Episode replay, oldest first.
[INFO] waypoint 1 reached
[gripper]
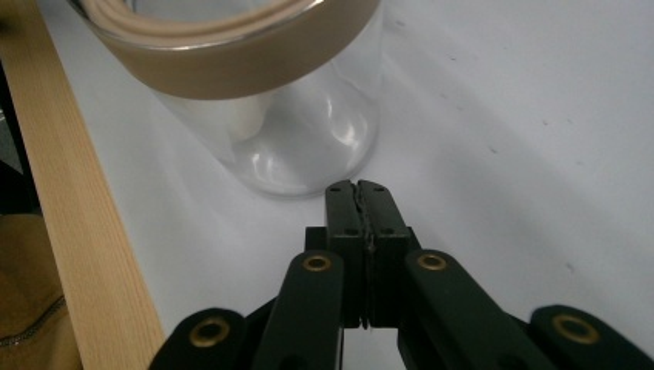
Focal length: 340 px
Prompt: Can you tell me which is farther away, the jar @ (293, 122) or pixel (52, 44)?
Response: pixel (52, 44)

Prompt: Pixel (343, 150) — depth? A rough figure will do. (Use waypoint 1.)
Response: 16 centimetres

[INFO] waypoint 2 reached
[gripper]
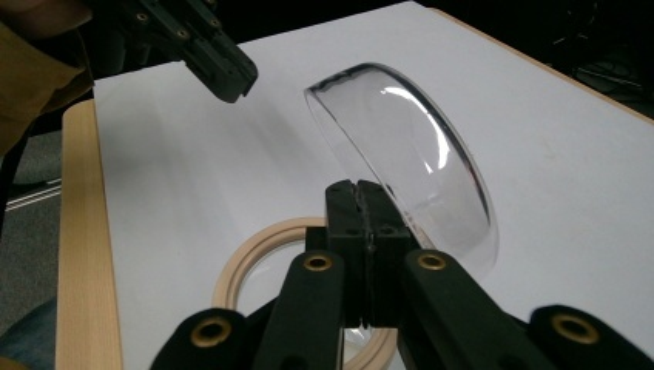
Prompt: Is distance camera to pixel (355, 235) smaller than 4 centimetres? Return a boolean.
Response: false

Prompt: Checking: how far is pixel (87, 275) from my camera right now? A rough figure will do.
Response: 25 centimetres

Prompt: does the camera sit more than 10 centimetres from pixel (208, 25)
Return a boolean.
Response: true

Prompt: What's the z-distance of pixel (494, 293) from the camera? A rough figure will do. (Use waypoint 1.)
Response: 13 centimetres

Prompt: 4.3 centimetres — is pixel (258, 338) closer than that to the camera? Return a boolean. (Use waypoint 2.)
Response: false

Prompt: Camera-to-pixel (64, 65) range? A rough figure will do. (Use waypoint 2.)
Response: 26 centimetres

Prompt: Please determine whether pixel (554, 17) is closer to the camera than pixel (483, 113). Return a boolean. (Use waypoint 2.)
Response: false

